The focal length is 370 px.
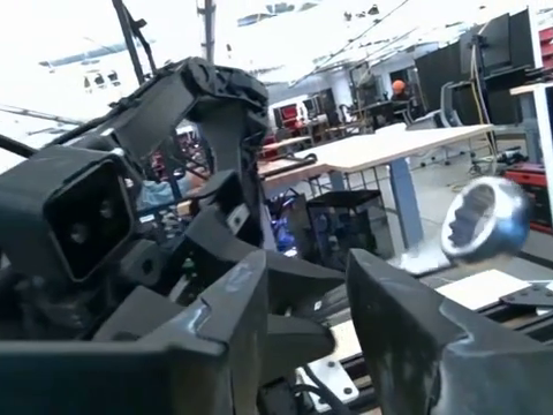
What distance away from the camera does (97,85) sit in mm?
4416

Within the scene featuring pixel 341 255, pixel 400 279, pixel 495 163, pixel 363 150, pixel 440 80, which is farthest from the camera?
pixel 440 80

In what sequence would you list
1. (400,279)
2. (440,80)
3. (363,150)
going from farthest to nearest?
(440,80) → (363,150) → (400,279)

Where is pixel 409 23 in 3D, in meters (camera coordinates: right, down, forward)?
(1.664, -2.300, 4.654)

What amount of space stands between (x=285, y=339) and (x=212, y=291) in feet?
0.231

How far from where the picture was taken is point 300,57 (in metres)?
4.572

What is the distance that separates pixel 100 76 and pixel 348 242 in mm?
3706

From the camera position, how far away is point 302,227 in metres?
2.702

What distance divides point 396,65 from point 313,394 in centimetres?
502.7

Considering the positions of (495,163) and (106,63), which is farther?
(106,63)

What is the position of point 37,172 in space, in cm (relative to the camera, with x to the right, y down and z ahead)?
(-10.3, -1.5, 15.8)

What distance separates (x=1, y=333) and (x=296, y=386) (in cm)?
31.8

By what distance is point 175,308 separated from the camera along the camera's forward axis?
15.2cm

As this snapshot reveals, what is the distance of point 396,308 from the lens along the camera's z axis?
0.074 m

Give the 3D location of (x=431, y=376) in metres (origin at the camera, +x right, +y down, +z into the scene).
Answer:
(0.026, 0.028, 0.063)

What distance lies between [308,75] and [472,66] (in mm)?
1848

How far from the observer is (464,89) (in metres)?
3.854

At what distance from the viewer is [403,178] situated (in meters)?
2.016

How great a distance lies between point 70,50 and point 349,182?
3.571m

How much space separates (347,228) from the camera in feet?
7.759

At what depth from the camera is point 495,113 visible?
3493mm

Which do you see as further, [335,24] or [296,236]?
[335,24]

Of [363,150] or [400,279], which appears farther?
[363,150]
